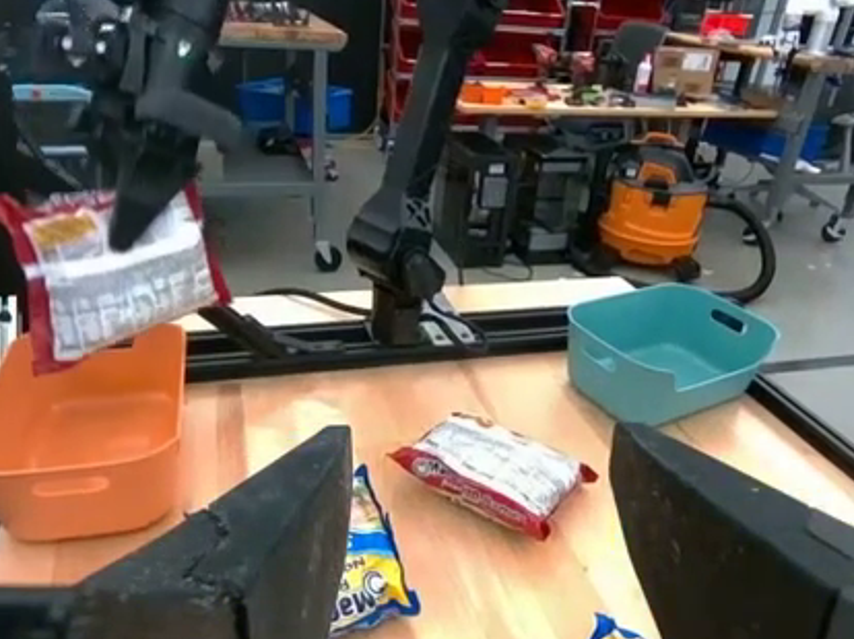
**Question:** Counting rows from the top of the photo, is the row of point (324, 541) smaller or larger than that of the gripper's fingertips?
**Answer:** Larger.

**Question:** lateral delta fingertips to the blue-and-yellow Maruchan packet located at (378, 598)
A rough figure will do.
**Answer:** 3 cm to the left.

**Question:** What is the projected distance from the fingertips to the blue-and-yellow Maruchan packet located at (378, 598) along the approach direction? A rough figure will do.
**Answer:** ~25 cm.

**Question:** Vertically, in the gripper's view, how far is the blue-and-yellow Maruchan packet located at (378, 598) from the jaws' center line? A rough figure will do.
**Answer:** 25 cm down.

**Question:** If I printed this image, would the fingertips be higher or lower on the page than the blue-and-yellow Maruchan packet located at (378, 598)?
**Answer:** Higher.

